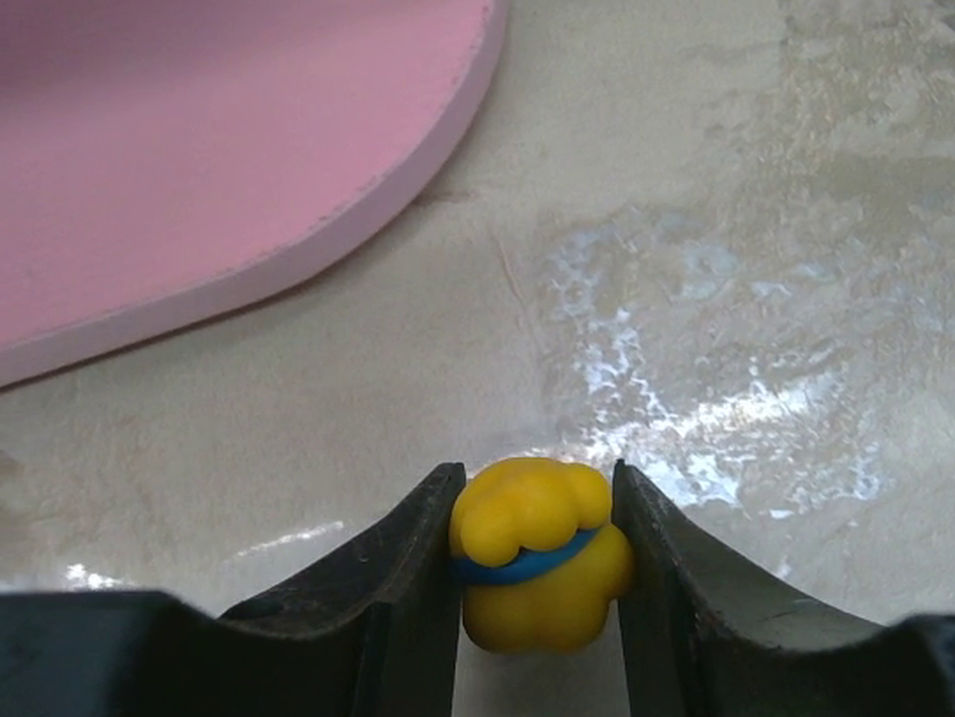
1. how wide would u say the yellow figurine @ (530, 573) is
~2.8 centimetres
